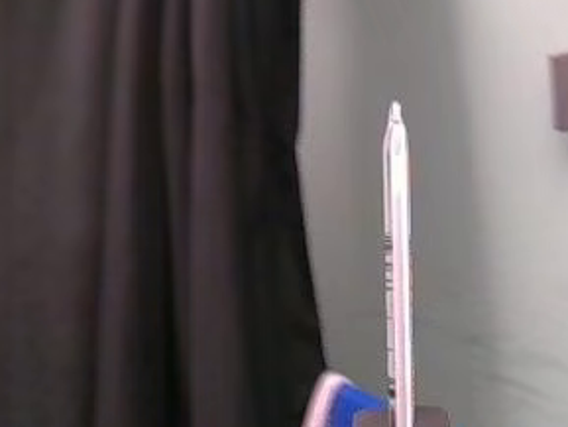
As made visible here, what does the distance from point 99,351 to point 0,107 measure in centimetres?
41.9

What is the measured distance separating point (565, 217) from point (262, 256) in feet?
1.412

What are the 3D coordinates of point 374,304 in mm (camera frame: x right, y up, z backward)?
(152, -149, -1301)

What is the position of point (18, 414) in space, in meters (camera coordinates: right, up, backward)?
(-0.395, -0.298, -1.224)

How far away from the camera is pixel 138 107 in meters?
1.134

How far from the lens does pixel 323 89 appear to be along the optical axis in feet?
4.682

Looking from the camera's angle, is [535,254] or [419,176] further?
[419,176]

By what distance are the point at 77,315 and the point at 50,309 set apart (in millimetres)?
49

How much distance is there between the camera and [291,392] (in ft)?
3.763

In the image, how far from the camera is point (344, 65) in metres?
1.343

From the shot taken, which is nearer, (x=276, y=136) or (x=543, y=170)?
(x=543, y=170)

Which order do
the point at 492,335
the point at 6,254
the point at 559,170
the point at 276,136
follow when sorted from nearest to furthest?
the point at 559,170 < the point at 492,335 < the point at 276,136 < the point at 6,254

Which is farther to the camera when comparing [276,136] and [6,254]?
[6,254]

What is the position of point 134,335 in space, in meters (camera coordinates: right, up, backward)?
(-0.206, -0.168, -1.119)

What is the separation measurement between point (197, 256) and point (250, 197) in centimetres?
12.4

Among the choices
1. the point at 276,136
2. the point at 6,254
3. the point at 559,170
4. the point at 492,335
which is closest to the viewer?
the point at 559,170

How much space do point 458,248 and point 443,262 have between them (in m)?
0.046

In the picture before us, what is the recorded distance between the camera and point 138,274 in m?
1.124

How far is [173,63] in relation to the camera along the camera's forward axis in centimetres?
107.6

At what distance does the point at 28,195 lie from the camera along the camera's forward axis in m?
1.245

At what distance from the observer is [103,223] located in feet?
3.920

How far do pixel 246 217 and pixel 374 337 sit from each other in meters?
0.373

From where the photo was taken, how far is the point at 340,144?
1376 mm
